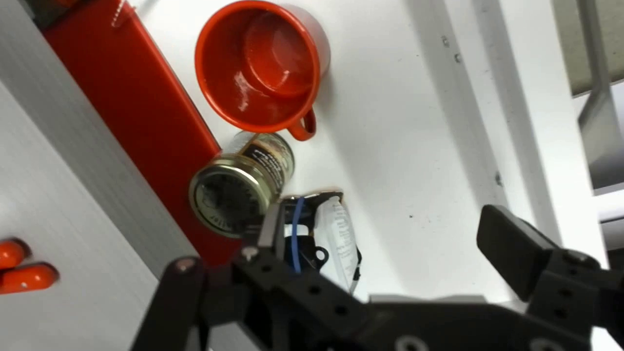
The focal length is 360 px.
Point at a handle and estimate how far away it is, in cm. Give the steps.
Location: (302, 130)
Opposite edges: (293, 137), (315, 119)
Apparent span = sqrt((315 - 293)^2 + (137 - 119)^2) = 28 px
Physical span ≈ 2.7 cm
Distance = focal length * physical span / apparent span = 360 * 2.7 / 28 = 34.7 cm
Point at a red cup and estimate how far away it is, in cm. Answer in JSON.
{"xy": [263, 44], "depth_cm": 30.8}
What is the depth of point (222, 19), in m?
0.234
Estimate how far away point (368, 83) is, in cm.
30.9
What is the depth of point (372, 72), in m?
0.304
